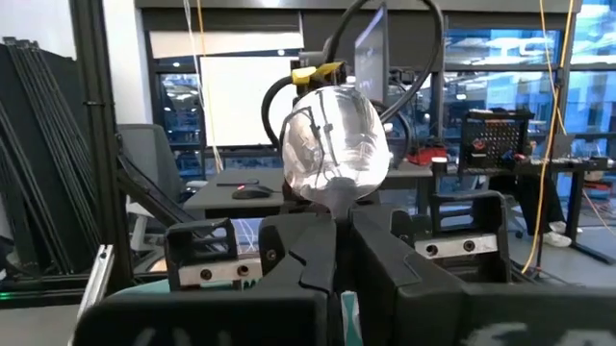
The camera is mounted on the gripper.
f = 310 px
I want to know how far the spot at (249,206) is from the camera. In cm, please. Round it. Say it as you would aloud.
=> ninety-five centimetres
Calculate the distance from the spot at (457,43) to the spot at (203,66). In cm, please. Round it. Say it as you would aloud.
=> two hundred seventy-two centimetres
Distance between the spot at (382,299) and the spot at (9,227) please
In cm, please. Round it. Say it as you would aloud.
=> three hundred eleven centimetres
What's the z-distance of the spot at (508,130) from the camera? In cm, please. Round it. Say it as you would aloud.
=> two hundred eleven centimetres
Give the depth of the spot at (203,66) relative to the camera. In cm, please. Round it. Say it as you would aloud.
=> two hundred eighty-three centimetres
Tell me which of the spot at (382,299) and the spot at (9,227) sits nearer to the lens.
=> the spot at (382,299)
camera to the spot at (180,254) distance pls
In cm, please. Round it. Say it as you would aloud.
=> seventeen centimetres
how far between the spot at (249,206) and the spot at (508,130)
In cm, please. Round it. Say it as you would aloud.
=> one hundred ninety-five centimetres
